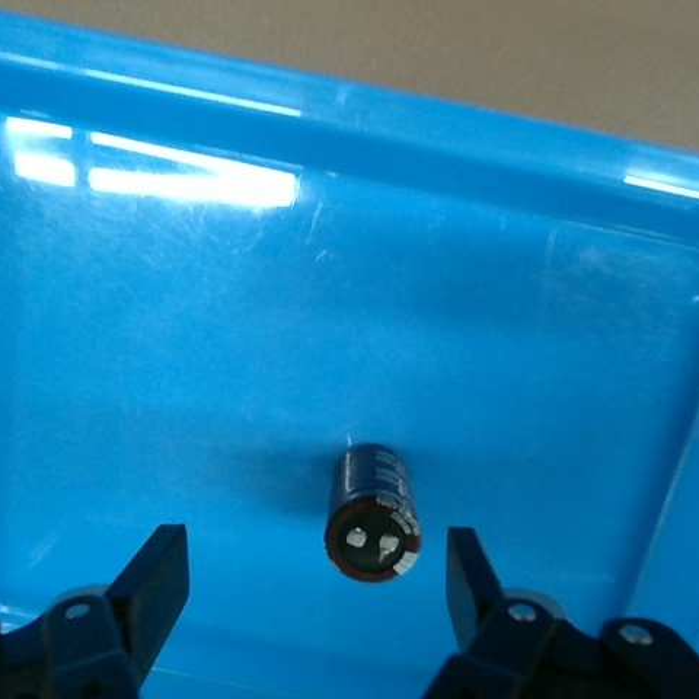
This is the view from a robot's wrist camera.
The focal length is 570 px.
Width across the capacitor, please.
0.026 m
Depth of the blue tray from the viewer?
0.204 m
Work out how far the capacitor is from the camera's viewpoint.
0.172 m
